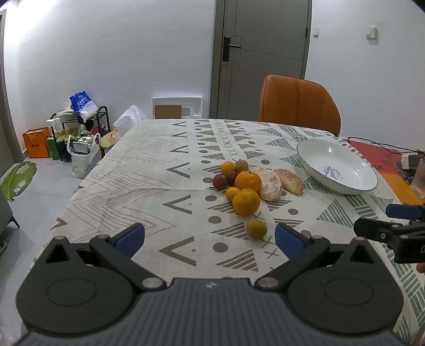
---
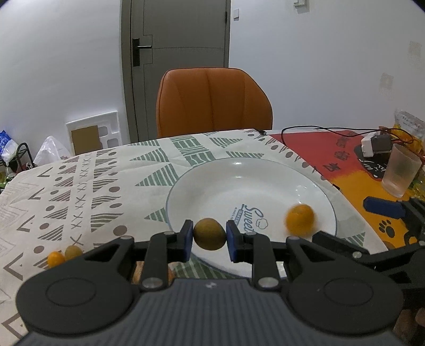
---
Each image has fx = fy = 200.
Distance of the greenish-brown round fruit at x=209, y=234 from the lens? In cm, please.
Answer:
12.9
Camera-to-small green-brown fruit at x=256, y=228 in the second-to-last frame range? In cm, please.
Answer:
23.8
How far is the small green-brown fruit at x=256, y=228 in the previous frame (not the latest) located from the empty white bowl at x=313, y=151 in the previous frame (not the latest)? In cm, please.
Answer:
29.7
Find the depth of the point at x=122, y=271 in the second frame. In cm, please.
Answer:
6.9
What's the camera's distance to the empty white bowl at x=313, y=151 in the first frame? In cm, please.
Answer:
42.8
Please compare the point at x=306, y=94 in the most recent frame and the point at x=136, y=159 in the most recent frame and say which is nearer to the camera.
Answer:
point at x=136, y=159 in the most recent frame
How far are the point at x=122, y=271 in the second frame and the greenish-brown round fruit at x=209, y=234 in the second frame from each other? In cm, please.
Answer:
7.0
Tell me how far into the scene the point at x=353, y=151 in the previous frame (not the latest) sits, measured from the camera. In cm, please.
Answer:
47.5
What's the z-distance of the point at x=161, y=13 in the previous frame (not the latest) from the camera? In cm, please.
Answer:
119.9
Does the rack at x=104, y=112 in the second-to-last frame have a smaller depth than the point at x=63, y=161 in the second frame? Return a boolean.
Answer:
False
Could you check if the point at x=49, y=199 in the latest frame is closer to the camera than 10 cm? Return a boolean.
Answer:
False
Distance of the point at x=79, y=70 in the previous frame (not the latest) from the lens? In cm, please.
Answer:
137.2
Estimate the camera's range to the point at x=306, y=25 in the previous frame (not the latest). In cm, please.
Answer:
126.6
